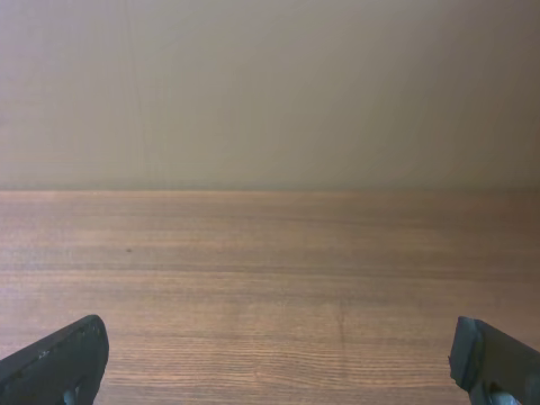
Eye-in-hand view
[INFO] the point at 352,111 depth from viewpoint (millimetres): 580
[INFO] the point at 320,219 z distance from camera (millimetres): 532
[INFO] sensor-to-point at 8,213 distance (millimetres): 573
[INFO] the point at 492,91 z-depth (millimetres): 554
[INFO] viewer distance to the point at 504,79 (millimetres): 546
